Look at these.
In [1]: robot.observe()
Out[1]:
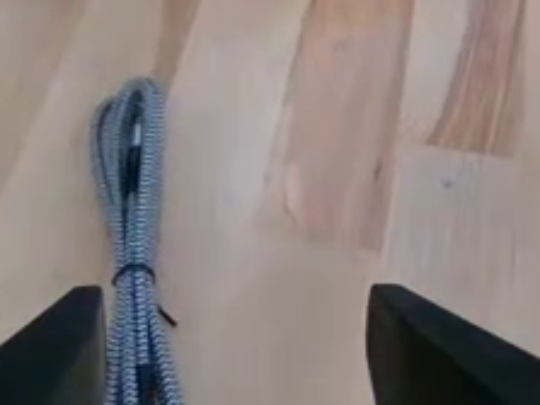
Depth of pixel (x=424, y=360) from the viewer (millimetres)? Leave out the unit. 90
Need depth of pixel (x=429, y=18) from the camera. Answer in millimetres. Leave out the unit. 328
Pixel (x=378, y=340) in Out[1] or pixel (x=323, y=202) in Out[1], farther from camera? pixel (x=323, y=202) in Out[1]
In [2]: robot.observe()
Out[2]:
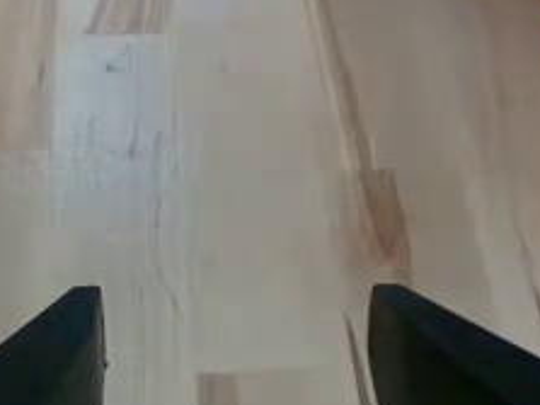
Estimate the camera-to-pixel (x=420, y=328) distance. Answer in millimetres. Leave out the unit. 93
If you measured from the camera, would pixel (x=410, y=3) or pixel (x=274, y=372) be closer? pixel (x=274, y=372)
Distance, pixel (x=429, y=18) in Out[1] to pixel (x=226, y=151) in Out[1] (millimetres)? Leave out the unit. 106
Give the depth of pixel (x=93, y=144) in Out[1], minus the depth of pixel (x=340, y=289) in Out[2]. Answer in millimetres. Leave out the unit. 49
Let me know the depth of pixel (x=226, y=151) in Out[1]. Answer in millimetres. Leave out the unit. 287
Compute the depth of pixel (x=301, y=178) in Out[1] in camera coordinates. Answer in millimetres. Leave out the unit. 281
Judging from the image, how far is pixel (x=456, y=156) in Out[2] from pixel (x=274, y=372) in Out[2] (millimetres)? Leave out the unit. 95
